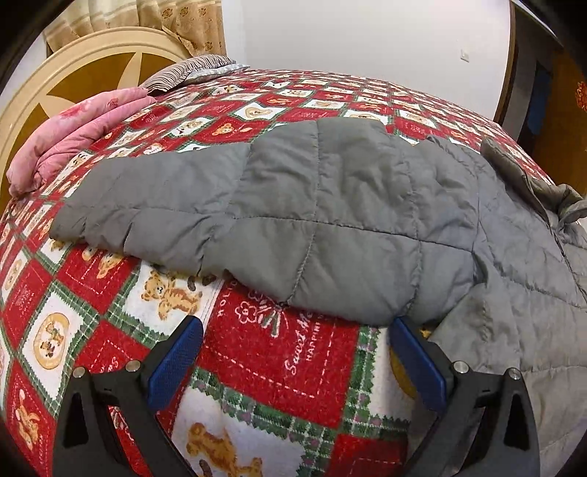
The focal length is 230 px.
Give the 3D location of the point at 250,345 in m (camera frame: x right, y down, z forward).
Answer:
(-0.022, 0.043, 0.103)

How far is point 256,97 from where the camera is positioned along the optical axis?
410 mm

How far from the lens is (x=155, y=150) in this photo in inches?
10.11

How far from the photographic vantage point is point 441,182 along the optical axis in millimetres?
141

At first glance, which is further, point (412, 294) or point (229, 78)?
point (229, 78)

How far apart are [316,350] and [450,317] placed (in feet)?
0.238

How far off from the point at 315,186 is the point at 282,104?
334mm

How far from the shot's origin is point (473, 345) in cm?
8.2

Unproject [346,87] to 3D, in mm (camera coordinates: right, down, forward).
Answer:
(146, -497, 533)

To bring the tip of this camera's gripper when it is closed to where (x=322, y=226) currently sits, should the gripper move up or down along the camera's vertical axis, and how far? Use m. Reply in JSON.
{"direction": "up", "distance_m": 0.051}

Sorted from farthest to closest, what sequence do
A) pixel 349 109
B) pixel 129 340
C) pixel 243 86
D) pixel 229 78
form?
pixel 229 78 > pixel 243 86 > pixel 349 109 > pixel 129 340

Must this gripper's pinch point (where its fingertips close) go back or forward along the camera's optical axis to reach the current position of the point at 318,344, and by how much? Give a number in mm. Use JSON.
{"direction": "back", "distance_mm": 26}

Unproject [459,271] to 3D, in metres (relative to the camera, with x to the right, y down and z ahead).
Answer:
(0.093, 0.009, 0.107)

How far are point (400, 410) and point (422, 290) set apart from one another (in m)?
0.061

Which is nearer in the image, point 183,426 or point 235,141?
point 183,426

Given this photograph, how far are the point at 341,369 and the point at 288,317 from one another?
0.037 m

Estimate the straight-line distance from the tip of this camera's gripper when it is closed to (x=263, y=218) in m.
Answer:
0.060

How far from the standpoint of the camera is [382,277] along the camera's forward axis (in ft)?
0.356

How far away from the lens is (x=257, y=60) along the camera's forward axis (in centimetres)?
130.4

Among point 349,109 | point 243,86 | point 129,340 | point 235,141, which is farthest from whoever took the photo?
point 243,86

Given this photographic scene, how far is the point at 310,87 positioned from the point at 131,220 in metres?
0.569

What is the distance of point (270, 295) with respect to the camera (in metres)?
0.114

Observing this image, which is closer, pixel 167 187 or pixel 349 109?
pixel 167 187

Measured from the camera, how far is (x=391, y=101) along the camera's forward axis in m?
0.453

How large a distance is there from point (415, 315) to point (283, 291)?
70 mm

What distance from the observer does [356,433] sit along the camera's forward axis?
0.076 meters

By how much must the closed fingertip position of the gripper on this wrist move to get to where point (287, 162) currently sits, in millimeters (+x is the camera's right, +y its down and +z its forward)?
(-6, -102, 28)
